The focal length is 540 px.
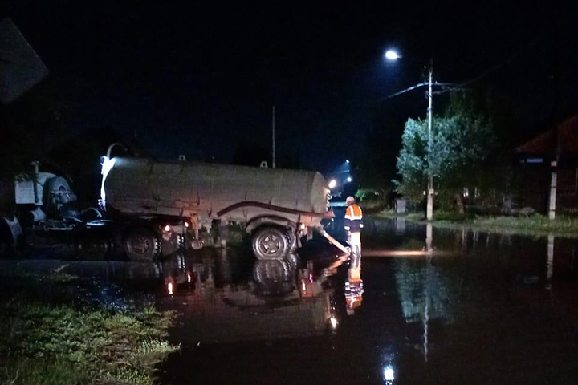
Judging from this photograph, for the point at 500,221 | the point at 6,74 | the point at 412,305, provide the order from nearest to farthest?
1. the point at 6,74
2. the point at 412,305
3. the point at 500,221

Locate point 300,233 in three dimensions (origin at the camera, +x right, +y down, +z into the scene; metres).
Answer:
(0.33, 1.16, 15.15)

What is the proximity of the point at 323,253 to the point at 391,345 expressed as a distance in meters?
9.22

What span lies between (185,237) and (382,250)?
597 centimetres

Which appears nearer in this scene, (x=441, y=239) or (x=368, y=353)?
(x=368, y=353)

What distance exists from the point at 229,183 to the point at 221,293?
502 cm

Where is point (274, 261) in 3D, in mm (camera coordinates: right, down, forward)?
(-402, 1858, 14586)

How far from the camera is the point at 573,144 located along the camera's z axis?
96.6 feet

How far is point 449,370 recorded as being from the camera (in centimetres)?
612

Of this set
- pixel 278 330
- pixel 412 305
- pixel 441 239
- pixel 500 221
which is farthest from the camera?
pixel 500 221

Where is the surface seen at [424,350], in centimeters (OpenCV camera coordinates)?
(172, 200, 685)

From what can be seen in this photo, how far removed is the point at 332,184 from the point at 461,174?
42.6ft

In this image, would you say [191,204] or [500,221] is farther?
[500,221]

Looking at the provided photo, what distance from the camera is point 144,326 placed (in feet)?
25.4

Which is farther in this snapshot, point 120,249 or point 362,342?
point 120,249

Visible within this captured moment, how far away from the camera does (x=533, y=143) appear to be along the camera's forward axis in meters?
29.3

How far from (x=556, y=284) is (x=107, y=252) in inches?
445

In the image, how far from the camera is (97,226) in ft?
49.4

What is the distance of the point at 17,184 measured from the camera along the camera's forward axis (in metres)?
16.0

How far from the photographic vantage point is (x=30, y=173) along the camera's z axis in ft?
32.9

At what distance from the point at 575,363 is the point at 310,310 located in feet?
13.2

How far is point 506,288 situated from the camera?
10.6m

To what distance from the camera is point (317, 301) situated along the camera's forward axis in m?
9.68
